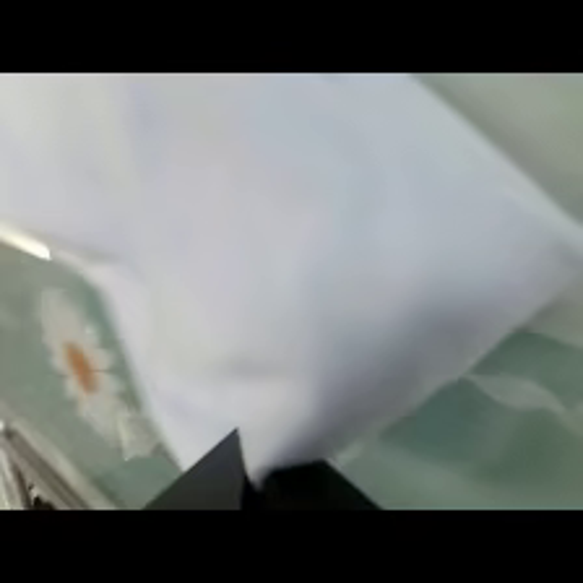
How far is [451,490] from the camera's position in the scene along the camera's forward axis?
0.672 ft

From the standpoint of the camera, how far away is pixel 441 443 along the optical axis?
202mm

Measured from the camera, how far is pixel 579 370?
0.157 metres

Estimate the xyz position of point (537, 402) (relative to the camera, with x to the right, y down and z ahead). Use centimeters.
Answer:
(8.0, 2.2, 16.9)

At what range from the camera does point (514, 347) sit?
169 mm

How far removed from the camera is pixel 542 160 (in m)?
0.142

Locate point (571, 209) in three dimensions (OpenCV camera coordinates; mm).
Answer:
(76, -27, 142)

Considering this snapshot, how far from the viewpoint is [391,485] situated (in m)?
0.229

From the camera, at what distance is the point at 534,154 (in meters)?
0.143

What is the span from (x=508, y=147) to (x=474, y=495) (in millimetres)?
113

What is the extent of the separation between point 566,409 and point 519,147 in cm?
7.2

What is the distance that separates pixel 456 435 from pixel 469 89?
106 millimetres

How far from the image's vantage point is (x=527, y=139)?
143 mm

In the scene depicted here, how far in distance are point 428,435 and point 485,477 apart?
0.073ft

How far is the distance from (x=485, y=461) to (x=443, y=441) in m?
0.015

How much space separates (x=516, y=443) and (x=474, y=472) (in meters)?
0.021

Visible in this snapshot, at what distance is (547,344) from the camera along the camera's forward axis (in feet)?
0.527

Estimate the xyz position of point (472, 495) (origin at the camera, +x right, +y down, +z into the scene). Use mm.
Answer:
(73, 57, 198)

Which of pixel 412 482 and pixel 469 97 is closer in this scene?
pixel 469 97
